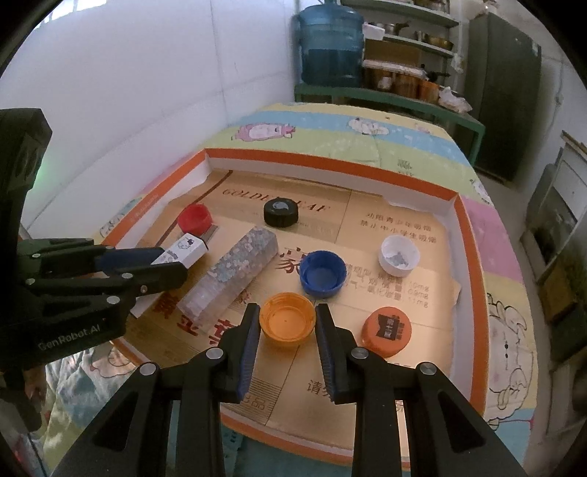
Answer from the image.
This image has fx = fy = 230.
In terms of distance to the camera, which is greater: the orange cap seen at (x=287, y=323) or pixel (x=313, y=71)? Tell me briefly. The farther one is pixel (x=313, y=71).
distance from pixel (x=464, y=232) to the orange cap seen at (x=287, y=323)? Tell me briefly. roughly 16.4 centimetres
Quick one: pixel (x=464, y=232) nearer the lens than pixel (x=218, y=93)? Yes.
Give the depth of pixel (x=232, y=64) relative to the camera. Tell me briefly. Maybe 37.2 centimetres.
Depth of pixel (x=426, y=215) from the viewer? Tell me briefly. Around 19.4 centimetres.
Camera-wise, pixel (x=271, y=358) or pixel (x=394, y=370), which is closer? Tell me briefly. Pixel (x=394, y=370) is closest.
Distance between pixel (x=271, y=358) and pixel (x=218, y=93) please
Tell me briefly. Estimated: 49.0 centimetres.
Taking depth into account, what's the distance between pixel (x=426, y=215) and pixel (x=313, y=71)? Tell me briefly. About 87.4 centimetres apart.
